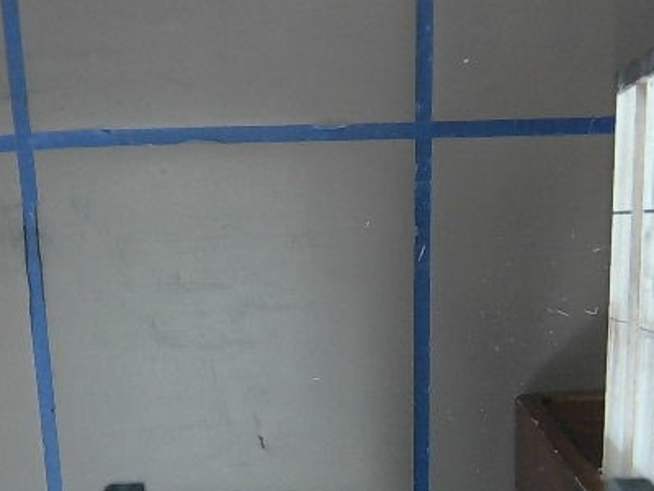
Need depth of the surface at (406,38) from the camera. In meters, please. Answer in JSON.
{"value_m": 0.452}
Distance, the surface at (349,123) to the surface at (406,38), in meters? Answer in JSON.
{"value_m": 0.058}
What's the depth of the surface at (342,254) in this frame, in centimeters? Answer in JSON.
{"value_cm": 46.6}
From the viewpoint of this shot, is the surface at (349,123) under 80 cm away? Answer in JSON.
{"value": true}
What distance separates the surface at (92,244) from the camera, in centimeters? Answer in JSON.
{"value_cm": 46.9}
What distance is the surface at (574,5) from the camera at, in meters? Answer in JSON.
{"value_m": 0.448}
